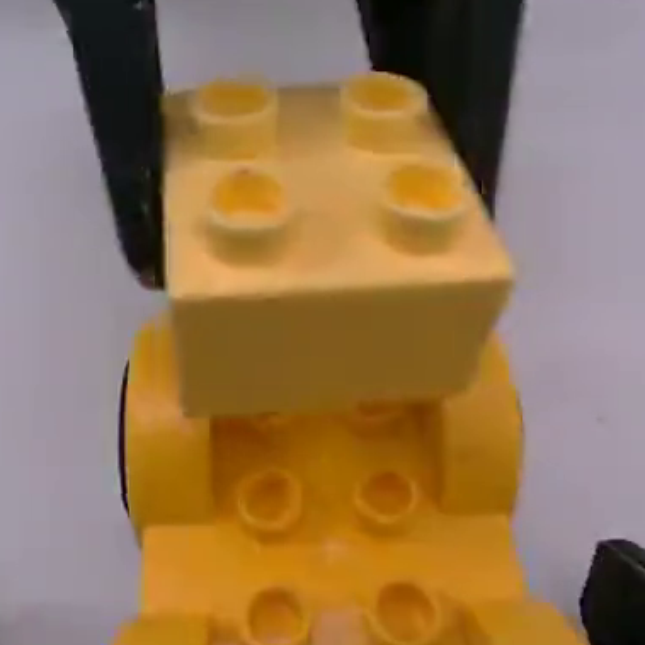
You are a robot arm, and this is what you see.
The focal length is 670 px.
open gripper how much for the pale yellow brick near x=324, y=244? around 32 millimetres
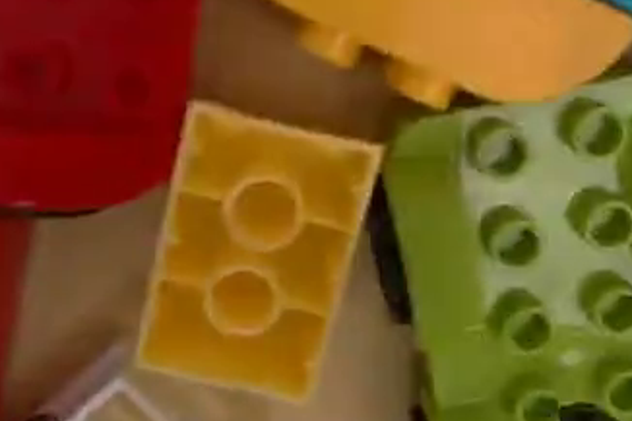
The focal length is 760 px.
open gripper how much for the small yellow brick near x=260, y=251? around 32 millimetres
